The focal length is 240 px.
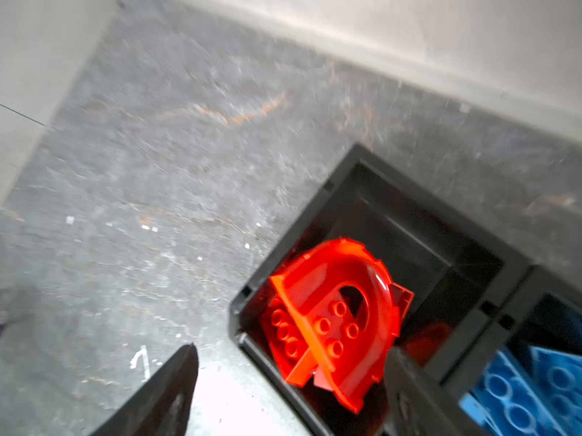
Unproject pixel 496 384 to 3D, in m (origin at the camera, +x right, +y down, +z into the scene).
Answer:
(0.134, 0.102, 0.158)

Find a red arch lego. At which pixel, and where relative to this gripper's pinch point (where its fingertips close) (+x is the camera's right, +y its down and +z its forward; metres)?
[335,313], offset (0.030, 0.009, 0.068)

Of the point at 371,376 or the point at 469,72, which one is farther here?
the point at 469,72

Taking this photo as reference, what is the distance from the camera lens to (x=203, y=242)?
27.5cm

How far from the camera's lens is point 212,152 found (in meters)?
0.294

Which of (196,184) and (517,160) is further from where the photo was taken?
(196,184)

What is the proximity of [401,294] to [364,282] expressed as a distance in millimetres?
36

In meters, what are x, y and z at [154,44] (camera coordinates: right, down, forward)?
(-0.198, -0.237, 0.356)

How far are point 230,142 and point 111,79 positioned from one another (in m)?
0.238

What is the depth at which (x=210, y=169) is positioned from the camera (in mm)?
291

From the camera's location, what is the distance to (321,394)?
19.3cm

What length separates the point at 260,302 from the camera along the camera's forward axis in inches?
7.56

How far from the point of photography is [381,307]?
0.558ft

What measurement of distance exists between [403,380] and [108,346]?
332mm

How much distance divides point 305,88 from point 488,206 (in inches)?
8.34

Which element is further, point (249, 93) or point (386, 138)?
point (249, 93)

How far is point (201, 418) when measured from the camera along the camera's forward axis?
0.789 feet

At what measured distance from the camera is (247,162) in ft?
0.918
